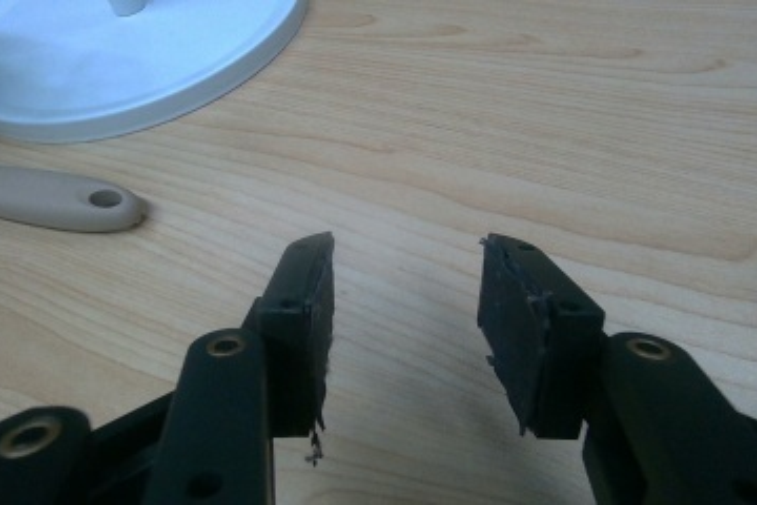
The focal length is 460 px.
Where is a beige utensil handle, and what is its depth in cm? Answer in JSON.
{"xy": [57, 200], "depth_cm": 17.8}
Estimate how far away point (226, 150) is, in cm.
20.6
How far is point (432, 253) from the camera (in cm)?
16.2
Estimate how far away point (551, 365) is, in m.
0.07
